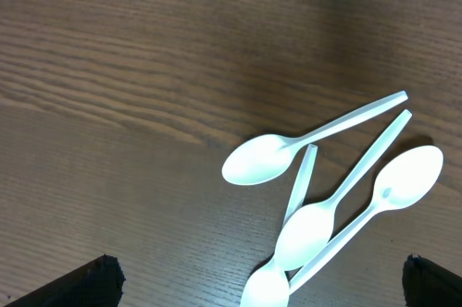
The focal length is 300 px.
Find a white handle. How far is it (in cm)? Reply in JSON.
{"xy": [366, 112], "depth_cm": 25.3}
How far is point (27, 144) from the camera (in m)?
0.277
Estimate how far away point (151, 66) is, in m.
0.271
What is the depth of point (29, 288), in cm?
27.0
